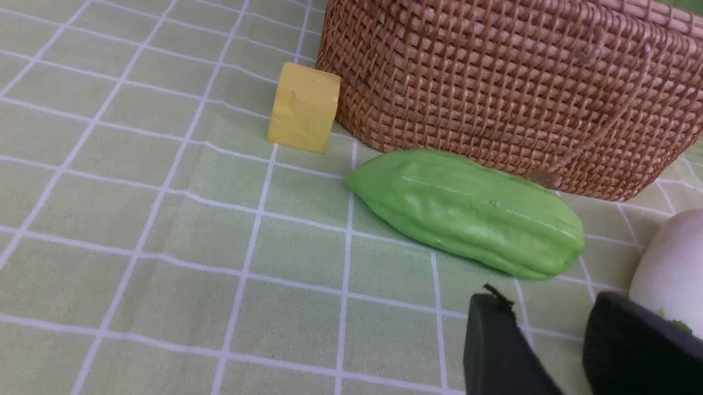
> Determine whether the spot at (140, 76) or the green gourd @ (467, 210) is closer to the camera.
I'd say the green gourd @ (467, 210).
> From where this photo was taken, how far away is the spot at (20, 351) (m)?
Roughly 0.175 meters from the viewpoint.
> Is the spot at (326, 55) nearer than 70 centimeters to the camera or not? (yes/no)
Yes
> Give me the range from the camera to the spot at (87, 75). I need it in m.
Estimated at 0.282 meters.
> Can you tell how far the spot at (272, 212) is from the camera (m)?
I'd estimate 0.252 meters.
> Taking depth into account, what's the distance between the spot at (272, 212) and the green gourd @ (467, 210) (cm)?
Around 9.7 centimeters, point to point.
